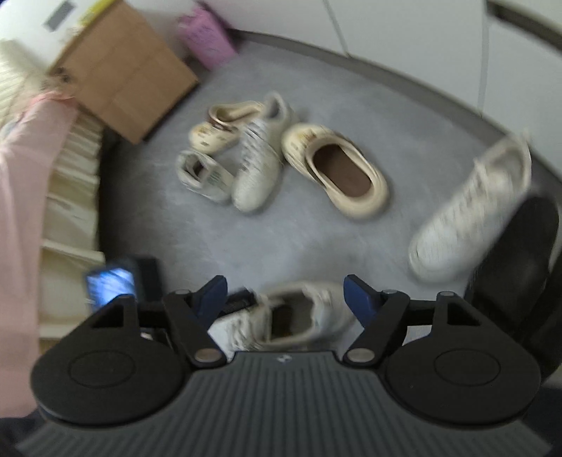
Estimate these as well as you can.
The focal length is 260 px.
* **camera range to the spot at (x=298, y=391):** 46 millimetres
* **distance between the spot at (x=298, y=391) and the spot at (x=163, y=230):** 793 millimetres
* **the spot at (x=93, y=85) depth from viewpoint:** 690 millimetres
